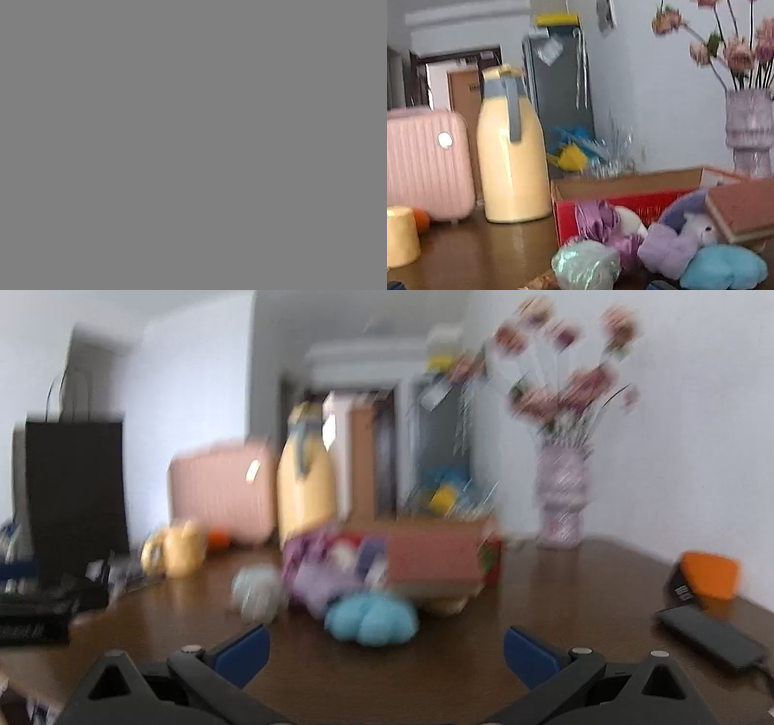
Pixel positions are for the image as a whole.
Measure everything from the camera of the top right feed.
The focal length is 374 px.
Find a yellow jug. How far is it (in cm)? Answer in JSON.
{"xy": [512, 153], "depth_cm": 72.3}
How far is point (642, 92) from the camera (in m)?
2.09
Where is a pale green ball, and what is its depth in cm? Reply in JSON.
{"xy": [586, 268], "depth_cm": 35.2}
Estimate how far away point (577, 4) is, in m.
3.28
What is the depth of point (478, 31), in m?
4.80
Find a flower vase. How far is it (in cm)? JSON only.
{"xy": [752, 136], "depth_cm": 77.7}
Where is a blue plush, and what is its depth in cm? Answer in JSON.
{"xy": [724, 269], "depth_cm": 31.9}
